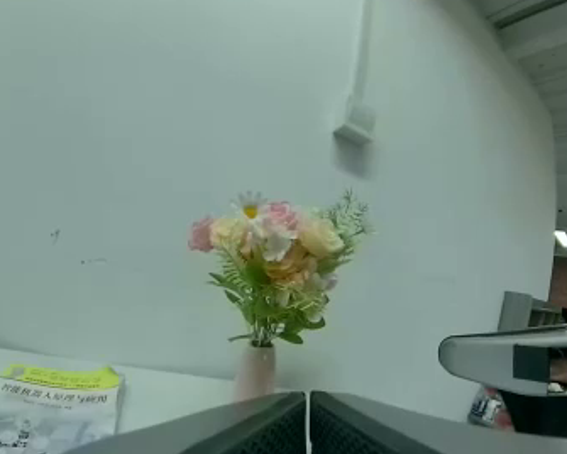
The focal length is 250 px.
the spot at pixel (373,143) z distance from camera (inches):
25.1
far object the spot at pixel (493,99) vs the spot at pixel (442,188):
spot at pixel (493,99)
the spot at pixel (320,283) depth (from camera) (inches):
9.7
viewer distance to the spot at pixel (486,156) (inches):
34.8
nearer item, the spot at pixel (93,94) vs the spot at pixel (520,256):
spot at pixel (93,94)
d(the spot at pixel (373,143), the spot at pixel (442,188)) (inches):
12.2
